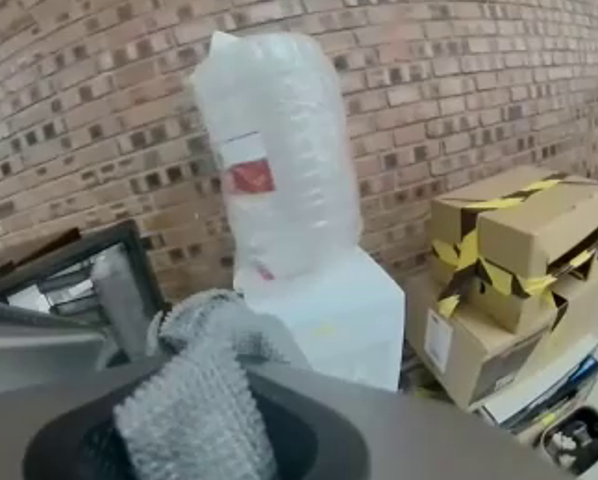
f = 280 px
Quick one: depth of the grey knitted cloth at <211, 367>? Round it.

Approx. 8 cm

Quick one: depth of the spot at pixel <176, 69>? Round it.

Approx. 56 cm

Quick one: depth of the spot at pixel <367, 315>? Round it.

Approx. 50 cm

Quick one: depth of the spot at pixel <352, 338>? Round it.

Approx. 52 cm

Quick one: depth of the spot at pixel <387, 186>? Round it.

Approx. 83 cm

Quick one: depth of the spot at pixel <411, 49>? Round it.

Approx. 70 cm

